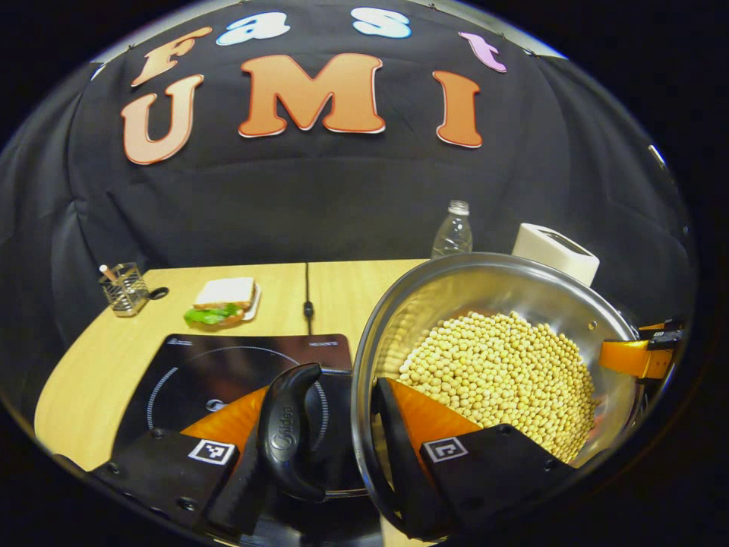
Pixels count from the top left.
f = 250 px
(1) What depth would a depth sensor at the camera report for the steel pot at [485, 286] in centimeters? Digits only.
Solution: 22.7
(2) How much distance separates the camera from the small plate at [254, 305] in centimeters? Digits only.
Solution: 42.1
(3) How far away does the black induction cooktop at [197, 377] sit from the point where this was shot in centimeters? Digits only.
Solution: 21.2
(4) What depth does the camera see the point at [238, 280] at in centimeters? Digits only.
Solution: 44.3
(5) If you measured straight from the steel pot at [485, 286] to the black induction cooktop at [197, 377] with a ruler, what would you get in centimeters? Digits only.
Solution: 34.3
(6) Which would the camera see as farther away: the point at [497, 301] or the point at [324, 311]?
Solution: point at [324, 311]
